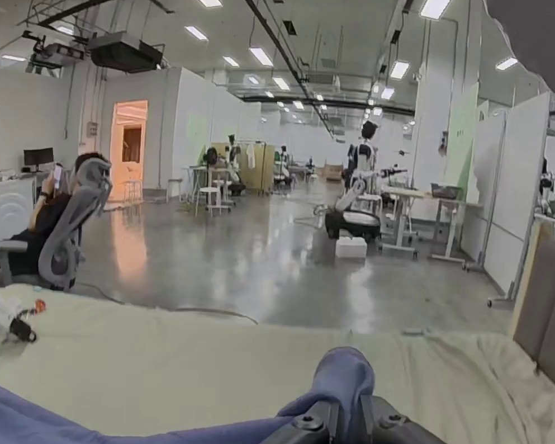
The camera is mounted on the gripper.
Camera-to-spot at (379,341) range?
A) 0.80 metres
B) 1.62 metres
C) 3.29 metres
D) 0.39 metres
A
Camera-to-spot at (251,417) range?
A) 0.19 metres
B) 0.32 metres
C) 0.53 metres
C
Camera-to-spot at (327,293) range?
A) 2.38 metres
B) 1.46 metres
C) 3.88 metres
A
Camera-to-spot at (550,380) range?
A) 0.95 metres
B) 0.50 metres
B
